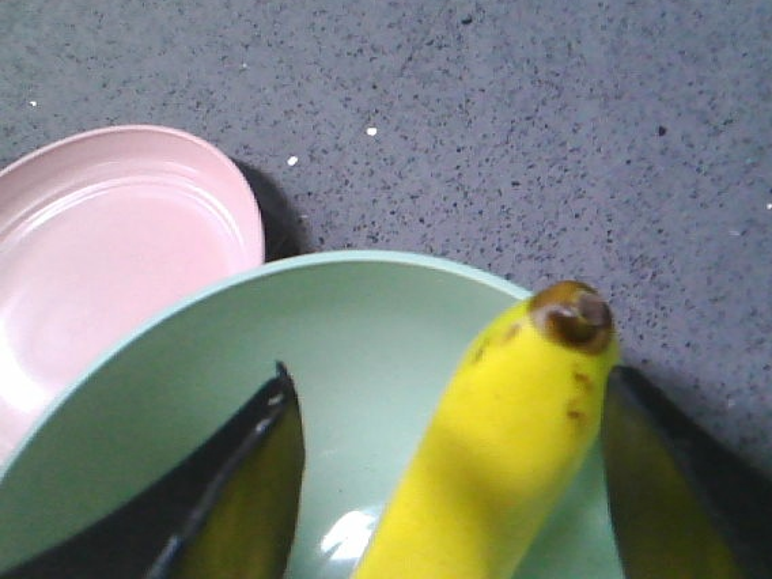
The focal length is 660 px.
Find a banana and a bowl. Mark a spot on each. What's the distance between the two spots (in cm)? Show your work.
Banana: pixel (514, 423), depth ≈ 14.5 cm
Bowl: pixel (370, 328), depth ≈ 20.2 cm
Difference in the image plane ≈ 4.0 cm
Depth difference = 20.2 − 14.5 = 5.7 cm
Distance = √(difference in the image plane² + depth difference²) = √(4.0² + 5.7²) = 7.0 cm
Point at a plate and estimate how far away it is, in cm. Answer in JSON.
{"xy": [125, 218], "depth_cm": 34.2}
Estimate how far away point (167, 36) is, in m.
0.43
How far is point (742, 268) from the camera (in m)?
0.27
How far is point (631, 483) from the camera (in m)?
0.10
